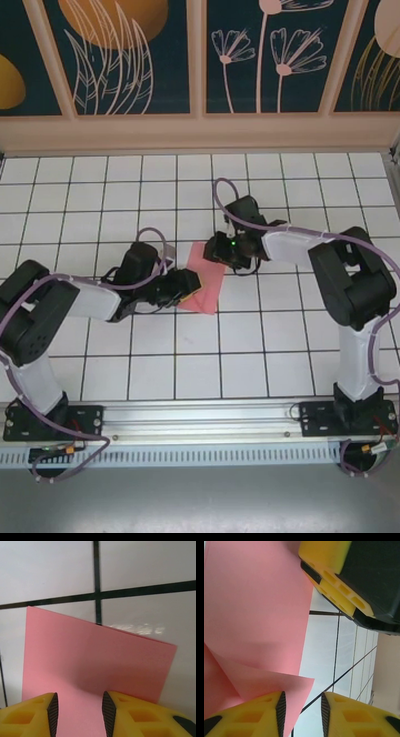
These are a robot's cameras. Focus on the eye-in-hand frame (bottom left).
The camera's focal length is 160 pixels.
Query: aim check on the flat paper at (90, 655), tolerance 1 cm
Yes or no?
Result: no
